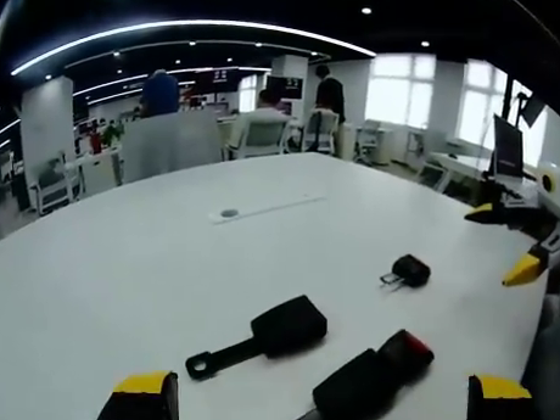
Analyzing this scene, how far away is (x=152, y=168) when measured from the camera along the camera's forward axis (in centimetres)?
104.7

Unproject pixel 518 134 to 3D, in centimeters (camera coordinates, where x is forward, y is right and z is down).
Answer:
(69.1, 94.1, -37.5)

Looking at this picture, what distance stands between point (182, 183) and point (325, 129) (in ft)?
8.152

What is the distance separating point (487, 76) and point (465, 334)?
13.898 ft

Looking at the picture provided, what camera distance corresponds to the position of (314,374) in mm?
217

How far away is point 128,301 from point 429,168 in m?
2.367

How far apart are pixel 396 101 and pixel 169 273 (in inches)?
188.85

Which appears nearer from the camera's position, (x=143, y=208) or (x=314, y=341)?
(x=314, y=341)

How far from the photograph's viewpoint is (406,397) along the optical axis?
0.176 m

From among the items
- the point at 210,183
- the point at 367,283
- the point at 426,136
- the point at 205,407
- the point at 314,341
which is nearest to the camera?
the point at 205,407

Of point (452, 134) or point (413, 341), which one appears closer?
point (413, 341)

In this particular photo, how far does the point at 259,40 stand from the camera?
4.440 meters

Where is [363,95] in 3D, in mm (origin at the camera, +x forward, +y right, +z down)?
(4713, 1583, -2401)

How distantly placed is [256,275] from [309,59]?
6.451 meters

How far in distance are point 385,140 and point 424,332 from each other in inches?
168.08

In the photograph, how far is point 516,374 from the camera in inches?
6.19

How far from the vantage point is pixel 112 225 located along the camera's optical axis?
566 millimetres

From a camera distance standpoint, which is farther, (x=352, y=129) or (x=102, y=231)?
(x=352, y=129)

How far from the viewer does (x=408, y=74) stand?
148.21 inches

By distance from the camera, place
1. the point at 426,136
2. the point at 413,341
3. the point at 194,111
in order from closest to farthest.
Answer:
the point at 413,341 → the point at 194,111 → the point at 426,136

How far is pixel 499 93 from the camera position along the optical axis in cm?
242.8

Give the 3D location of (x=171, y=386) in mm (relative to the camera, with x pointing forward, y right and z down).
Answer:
(80, -48, 68)

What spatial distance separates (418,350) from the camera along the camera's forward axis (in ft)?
0.650
